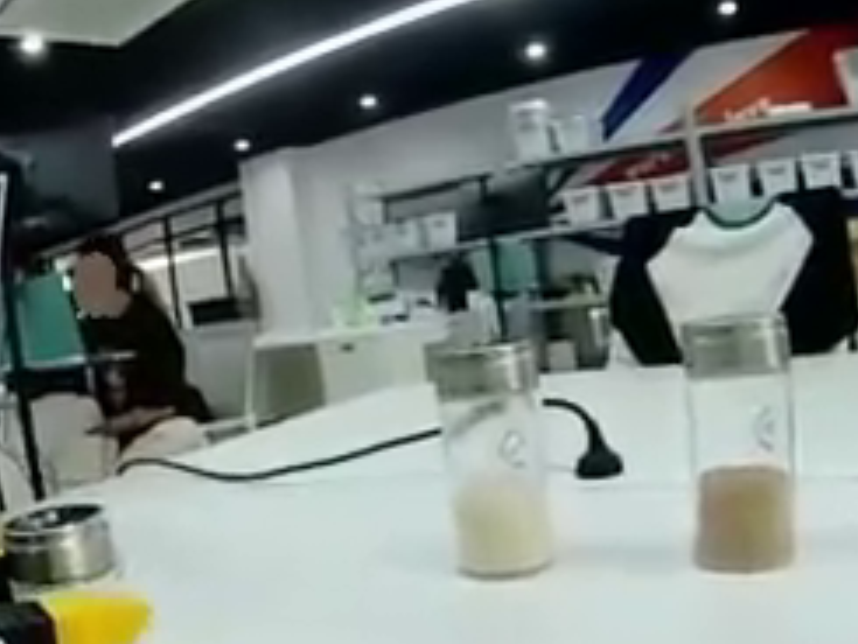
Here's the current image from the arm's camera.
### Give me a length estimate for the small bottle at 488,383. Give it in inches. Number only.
4.7

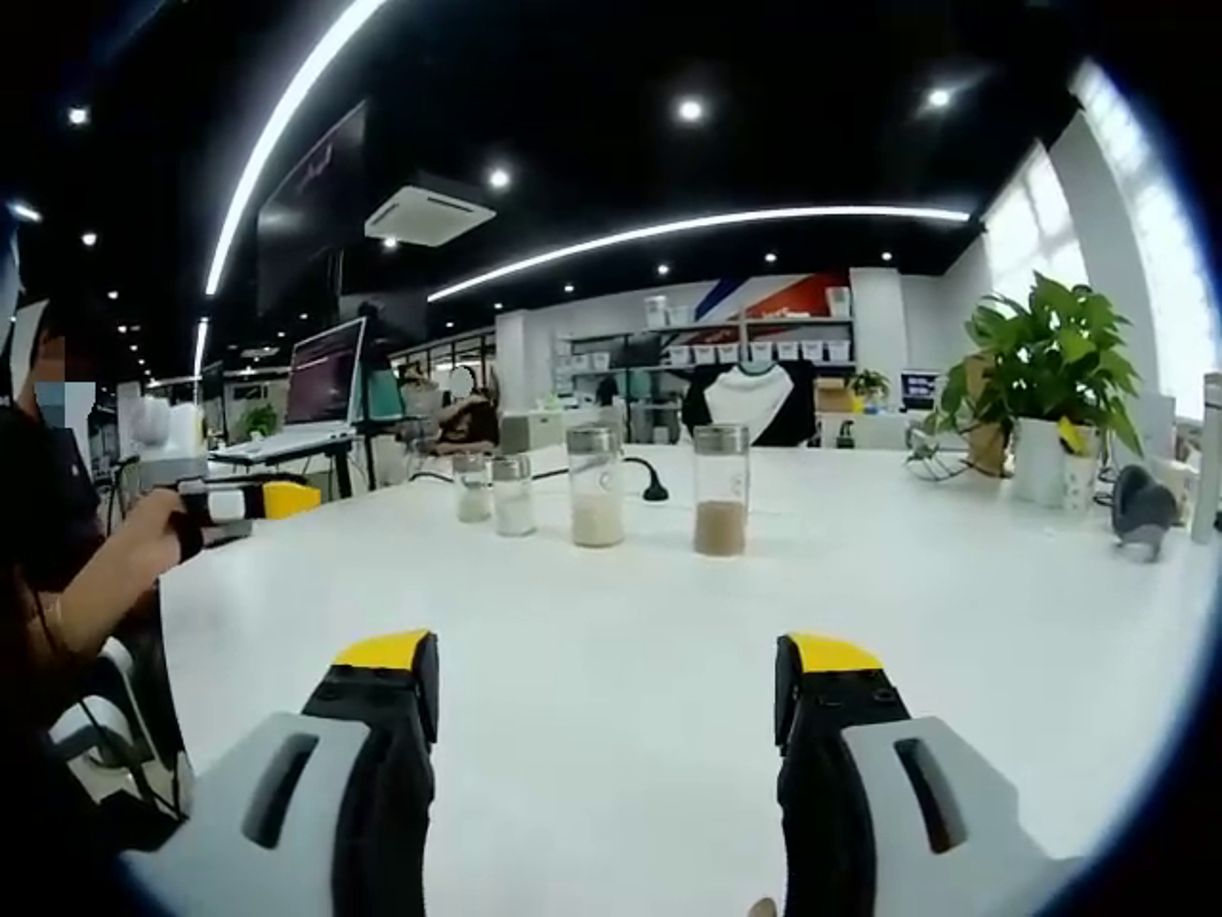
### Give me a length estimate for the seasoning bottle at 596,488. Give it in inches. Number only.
4.8

